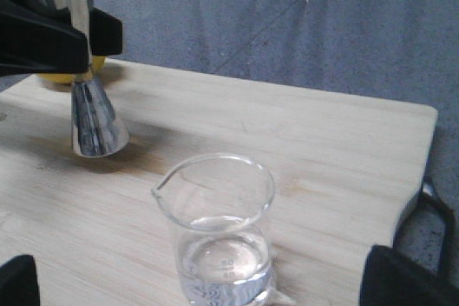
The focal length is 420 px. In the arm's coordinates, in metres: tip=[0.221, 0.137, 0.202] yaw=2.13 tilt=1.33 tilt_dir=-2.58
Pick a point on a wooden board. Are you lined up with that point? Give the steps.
Wooden board: pixel (8, 191)
Spot straight below the gripper: below the picture
Offset right in the picture ≈ -0.129 m
Offset up in the picture ≈ 0.143 m
Picture right, in the arm's axes = (cos(yaw), sin(yaw)) = (cos(2.13), sin(2.13)) = (-0.531, 0.848)
Picture up, in the arm's axes = (-sin(yaw), cos(yaw)) = (-0.848, -0.531)
Move = offset right * picture right + offset up * picture up = -0.129 * (-0.531, 0.848) + 0.143 * (-0.848, -0.531) = (-0.053, -0.185) m
Target = tip + move = (0.221, 0.137) + (-0.053, -0.185) = (0.168, -0.048) m
Length of the move = sqrt((-0.053)^2 + (-0.185)^2) = 0.192 m
Lined up (within 0.02 m)? 0.192 >= 0.02, so no
